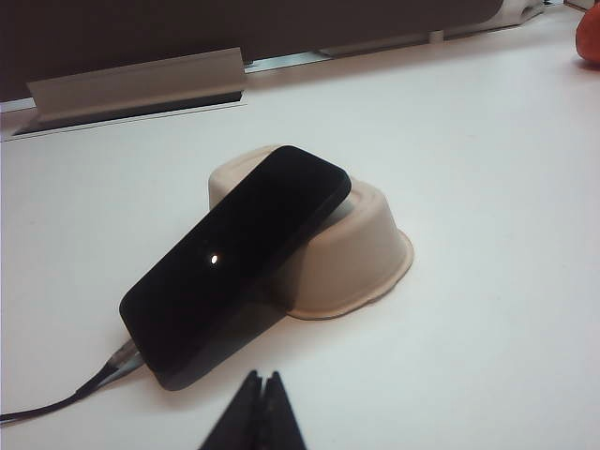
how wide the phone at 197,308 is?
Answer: Roughly 8.1 centimeters
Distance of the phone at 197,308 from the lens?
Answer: Roughly 24.9 centimeters
